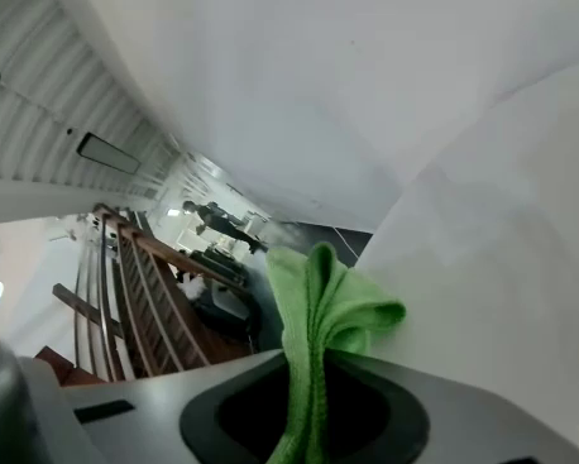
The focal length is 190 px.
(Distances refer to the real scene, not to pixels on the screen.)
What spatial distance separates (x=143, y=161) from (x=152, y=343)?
8.460 ft

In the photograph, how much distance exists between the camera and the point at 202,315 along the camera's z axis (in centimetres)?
162.0

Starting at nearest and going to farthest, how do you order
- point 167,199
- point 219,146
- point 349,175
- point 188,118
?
point 349,175
point 188,118
point 219,146
point 167,199

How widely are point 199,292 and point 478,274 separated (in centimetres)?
206.1

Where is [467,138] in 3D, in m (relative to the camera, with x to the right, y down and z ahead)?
(0.172, -0.101, 0.137)

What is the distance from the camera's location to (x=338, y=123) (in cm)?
53.9

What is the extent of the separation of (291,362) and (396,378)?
0.050 metres

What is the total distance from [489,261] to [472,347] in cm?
5.2

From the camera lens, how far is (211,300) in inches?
68.95

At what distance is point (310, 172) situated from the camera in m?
0.984

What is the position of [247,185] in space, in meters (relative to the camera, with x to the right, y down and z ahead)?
(-0.489, -0.542, 2.203)

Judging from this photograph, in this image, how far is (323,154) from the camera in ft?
2.473

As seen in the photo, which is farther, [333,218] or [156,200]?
[156,200]

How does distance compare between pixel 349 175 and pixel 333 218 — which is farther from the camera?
pixel 333 218

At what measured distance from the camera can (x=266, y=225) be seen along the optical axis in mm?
3615

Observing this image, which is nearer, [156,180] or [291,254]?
[291,254]

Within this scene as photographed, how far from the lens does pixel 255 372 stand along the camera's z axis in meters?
0.068

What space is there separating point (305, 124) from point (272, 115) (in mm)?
155

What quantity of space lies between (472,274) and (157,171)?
3.857 metres

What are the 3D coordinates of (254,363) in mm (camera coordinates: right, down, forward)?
(-17, 60, 76)

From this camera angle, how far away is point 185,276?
6.558 ft

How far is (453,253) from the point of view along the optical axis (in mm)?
100

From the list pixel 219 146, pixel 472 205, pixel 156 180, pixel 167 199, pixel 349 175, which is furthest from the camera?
pixel 167 199
